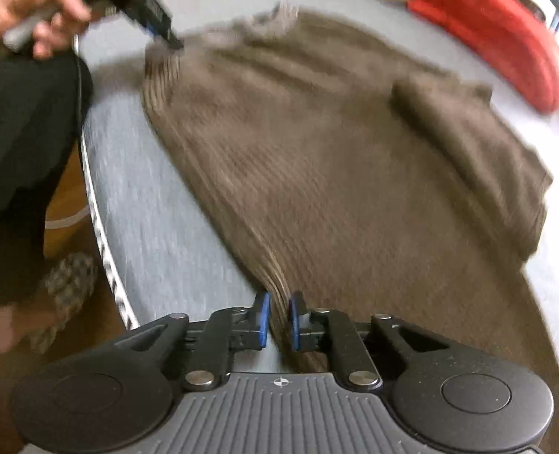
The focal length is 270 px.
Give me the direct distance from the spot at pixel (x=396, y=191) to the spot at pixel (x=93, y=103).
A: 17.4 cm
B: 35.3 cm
B
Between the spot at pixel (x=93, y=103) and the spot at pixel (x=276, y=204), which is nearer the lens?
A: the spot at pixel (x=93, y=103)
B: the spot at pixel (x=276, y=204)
B
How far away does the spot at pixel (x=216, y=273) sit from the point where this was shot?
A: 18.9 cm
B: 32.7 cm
A
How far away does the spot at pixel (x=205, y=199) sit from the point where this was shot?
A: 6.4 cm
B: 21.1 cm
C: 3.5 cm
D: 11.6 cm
B
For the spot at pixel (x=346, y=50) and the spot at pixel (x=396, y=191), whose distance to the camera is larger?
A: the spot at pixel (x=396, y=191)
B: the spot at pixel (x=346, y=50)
B
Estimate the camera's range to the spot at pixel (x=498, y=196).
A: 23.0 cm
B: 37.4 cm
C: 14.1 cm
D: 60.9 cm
A
